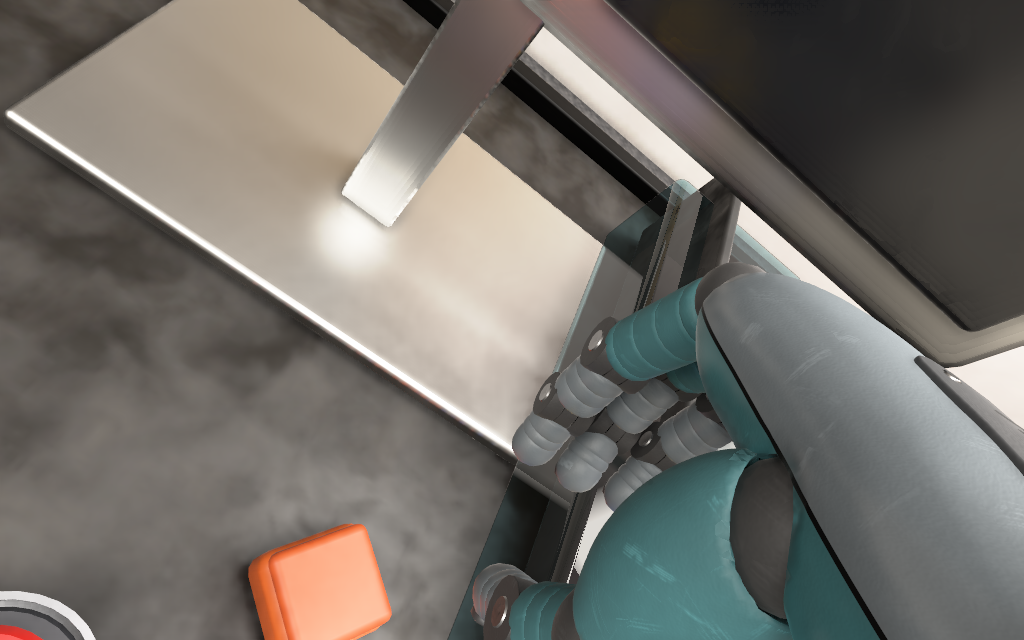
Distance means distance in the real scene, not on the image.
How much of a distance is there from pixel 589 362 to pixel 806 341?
0.251ft

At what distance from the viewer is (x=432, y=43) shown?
33.8cm

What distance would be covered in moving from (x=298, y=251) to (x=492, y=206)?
164mm

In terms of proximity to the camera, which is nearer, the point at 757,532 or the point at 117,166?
the point at 757,532

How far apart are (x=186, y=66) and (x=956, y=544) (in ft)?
1.548

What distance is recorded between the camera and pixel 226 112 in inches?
16.72

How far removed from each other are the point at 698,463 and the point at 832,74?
8.87 inches

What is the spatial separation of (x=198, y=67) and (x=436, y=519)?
32.4cm

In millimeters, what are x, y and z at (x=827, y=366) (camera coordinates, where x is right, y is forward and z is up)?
(46, 98, -7)

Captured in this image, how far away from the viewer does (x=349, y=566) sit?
32.5cm

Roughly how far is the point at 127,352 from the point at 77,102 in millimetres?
148

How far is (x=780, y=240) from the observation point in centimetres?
208.0

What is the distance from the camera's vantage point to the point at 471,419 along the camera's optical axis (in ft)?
1.409

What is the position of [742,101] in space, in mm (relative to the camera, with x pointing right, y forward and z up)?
(99, 285, 94)

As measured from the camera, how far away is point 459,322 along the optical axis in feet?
1.494

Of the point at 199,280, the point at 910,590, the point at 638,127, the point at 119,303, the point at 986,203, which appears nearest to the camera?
the point at 910,590

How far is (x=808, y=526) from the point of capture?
8.3 cm

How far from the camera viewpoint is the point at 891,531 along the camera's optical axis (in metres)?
0.074

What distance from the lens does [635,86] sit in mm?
312

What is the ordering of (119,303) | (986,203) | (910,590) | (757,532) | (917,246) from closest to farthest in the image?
(910,590)
(757,532)
(986,203)
(917,246)
(119,303)

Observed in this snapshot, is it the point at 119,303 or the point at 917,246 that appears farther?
the point at 119,303

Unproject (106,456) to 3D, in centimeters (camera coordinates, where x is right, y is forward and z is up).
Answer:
(-20.0, 32.8, -6.7)

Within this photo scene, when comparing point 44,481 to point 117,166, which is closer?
point 44,481
